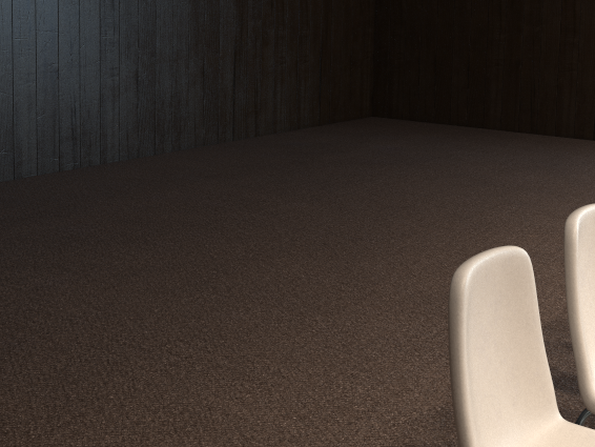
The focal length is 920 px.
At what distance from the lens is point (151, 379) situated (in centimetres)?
362

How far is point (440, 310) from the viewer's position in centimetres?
439

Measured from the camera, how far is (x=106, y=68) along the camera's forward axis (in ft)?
25.3

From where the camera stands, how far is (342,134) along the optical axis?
9809 millimetres

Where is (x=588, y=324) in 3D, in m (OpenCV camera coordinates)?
(0.79, 0.27, 2.52)

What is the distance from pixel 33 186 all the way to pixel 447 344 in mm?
4011

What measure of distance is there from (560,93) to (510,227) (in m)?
4.35

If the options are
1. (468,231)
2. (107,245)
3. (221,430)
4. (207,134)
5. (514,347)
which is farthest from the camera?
(207,134)

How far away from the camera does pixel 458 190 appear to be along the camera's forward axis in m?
7.05

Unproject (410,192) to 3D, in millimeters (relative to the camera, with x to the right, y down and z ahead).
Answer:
(852, -231, 6944)

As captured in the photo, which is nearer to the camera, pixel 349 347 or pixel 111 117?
pixel 349 347

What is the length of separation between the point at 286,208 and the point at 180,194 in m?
0.88

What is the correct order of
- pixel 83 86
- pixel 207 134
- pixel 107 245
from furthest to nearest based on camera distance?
pixel 207 134
pixel 83 86
pixel 107 245

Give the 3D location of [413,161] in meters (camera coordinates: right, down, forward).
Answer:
(1.05, -0.56, 8.27)

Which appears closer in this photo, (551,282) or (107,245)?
(551,282)

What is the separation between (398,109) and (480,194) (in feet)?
13.9

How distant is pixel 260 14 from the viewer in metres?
9.21

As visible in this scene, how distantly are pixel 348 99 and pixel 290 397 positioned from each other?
763 centimetres

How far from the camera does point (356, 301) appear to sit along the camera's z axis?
4.51m

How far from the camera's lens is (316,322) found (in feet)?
13.9

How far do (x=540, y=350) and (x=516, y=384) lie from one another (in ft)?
0.35

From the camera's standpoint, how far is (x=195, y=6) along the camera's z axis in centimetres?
844
